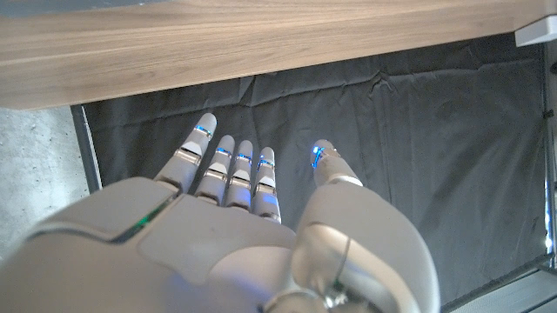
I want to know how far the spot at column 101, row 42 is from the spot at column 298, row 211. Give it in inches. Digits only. 19.2
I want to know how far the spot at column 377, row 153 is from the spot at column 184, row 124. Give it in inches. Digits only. 21.6
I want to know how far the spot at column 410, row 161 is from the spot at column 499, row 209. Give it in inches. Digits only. 18.1
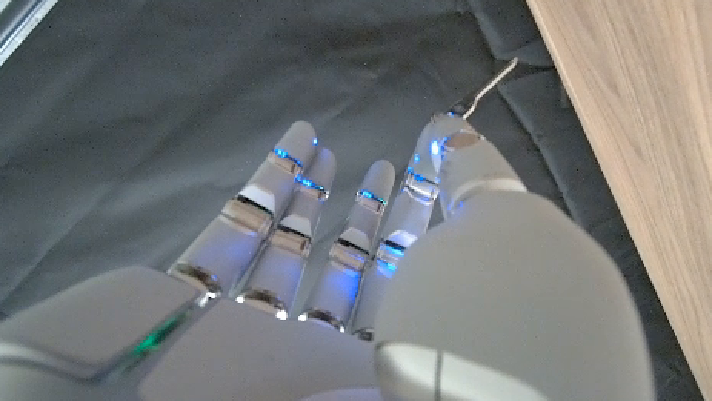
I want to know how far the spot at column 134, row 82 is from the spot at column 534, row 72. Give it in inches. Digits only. 19.3
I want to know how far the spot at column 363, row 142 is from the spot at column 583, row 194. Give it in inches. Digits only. 13.8
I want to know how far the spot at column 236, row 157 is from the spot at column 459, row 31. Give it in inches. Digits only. 12.4
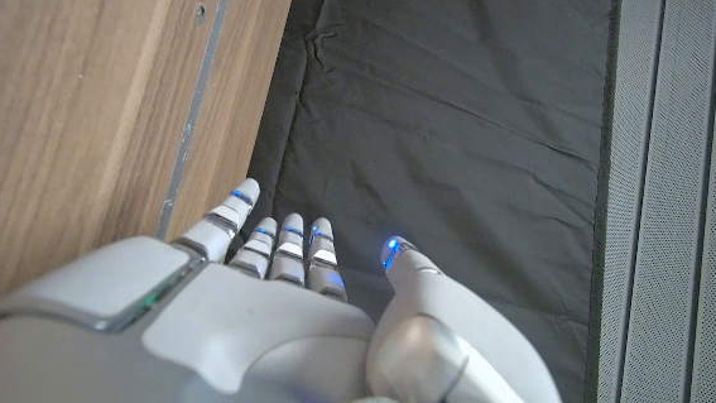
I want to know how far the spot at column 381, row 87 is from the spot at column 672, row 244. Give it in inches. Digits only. 52.2
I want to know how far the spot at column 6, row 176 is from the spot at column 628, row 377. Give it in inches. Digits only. 70.2
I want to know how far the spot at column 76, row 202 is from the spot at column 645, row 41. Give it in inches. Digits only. 52.1
